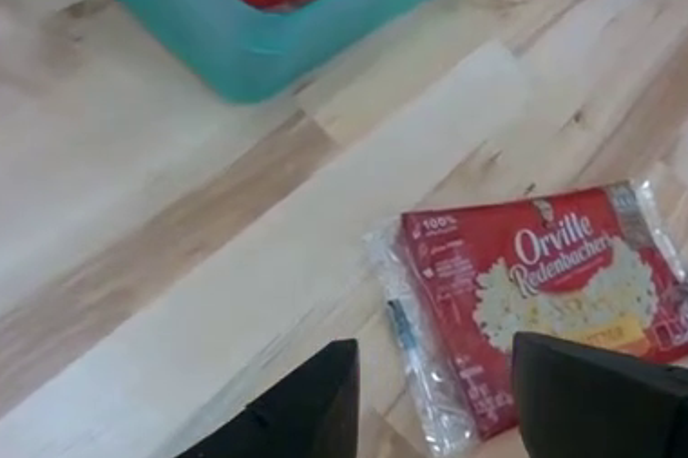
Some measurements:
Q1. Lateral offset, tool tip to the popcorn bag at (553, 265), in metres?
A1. right 0.076

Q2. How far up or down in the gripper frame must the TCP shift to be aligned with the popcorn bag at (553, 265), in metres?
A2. down 0.046

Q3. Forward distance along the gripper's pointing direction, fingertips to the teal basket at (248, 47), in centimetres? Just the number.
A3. 16.2

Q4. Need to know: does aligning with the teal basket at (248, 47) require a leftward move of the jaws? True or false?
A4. True

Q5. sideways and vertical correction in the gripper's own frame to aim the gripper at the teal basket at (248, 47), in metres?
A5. left 0.065, then up 0.056

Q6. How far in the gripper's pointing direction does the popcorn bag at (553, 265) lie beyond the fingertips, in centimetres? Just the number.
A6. 17.8

